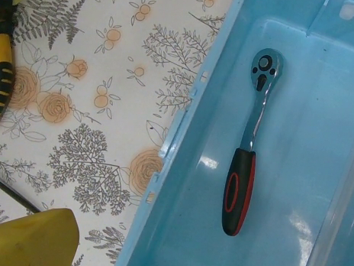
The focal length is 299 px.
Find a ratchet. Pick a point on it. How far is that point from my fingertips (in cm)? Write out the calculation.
Where the fingertips would meet: at (225, 221), depth ≈ 9.3 cm
Ratchet: at (250, 142), depth ≈ 23.4 cm
Ahead = object depth − fingertip depth = 23.4 − 9.3 = 14.1 cm
Right of the fingertips ≈ 2.1 cm
Down from the fingertips ≈ -0.8 cm
Total distance = √(ahead² + right² + down²) = √(14.1² + 2.1² + (-0.8)²) = 14.3 cm
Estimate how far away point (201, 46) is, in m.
0.26
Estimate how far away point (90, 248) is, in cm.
24.5
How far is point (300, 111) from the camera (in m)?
0.25
